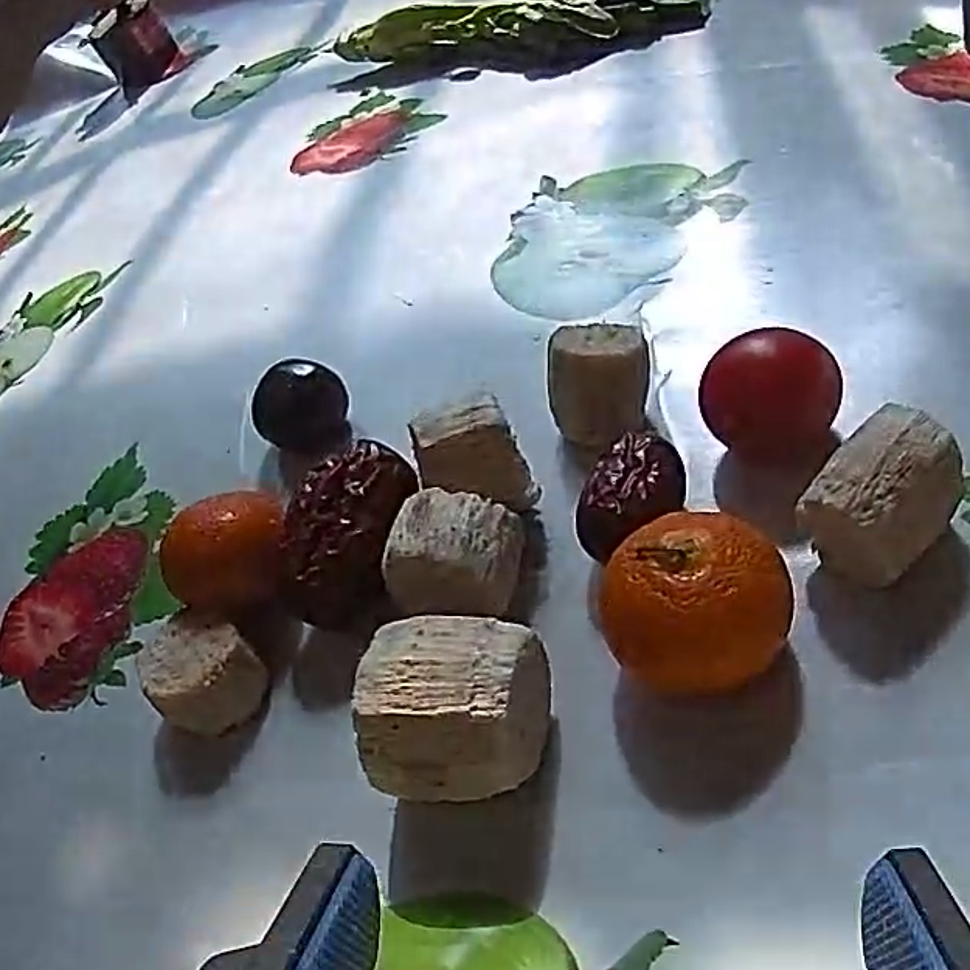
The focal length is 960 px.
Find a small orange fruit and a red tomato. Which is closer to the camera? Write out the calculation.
Small orange fruit: pixel (694, 601), depth: about 16.2 cm
Red tomato: pixel (772, 384), depth: about 19.5 cm
Comparison: 16.2 < 19.5
Closer to the camera: small orange fruit
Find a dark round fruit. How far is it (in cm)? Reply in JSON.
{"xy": [298, 405], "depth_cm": 23.9}
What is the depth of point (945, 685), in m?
0.171
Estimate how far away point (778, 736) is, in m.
0.173
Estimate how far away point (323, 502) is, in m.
0.201
